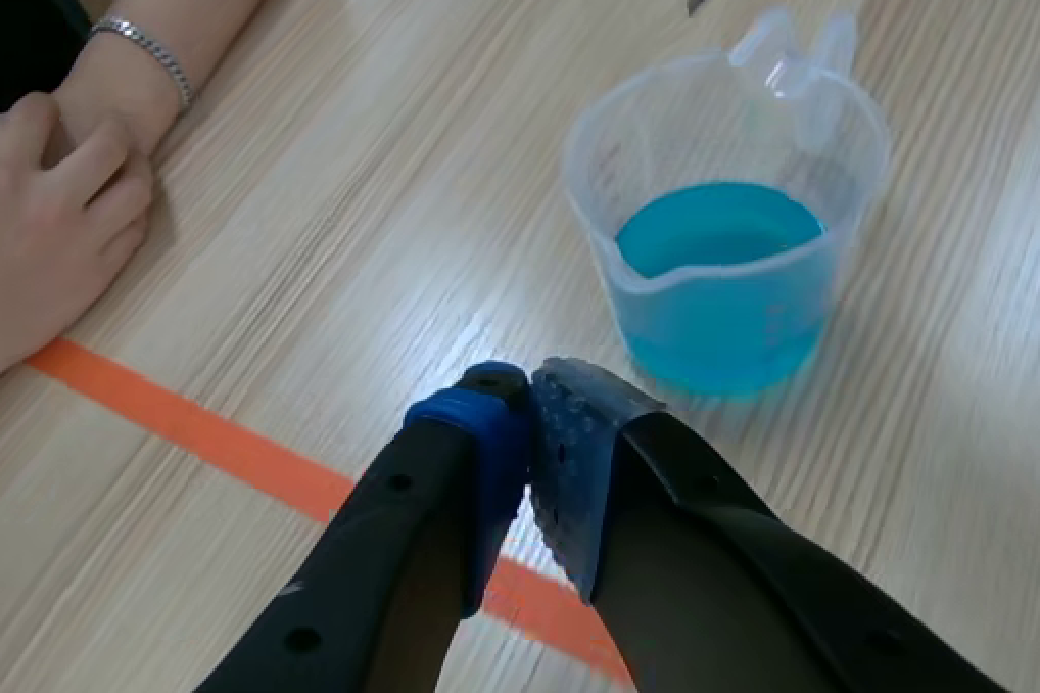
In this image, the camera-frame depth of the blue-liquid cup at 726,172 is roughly 30 centimeters.
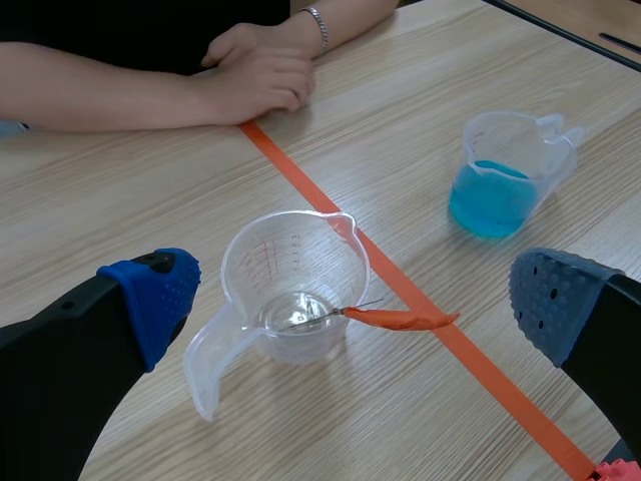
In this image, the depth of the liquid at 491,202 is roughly 34 centimeters.
